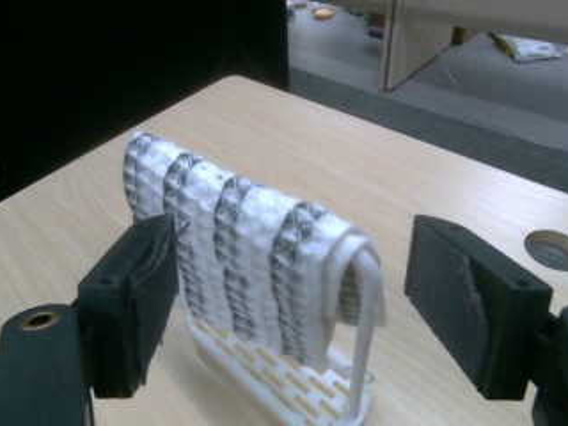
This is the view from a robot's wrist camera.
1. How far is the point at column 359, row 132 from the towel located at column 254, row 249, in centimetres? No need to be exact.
40 centimetres
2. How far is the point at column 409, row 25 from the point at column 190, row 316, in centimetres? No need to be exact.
166 centimetres
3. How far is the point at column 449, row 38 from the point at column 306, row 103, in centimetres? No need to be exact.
167 centimetres
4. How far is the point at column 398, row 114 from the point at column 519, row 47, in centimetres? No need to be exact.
74 centimetres
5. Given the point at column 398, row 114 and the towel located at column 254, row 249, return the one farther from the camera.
The point at column 398, row 114
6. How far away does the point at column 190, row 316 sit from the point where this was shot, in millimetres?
321 millimetres
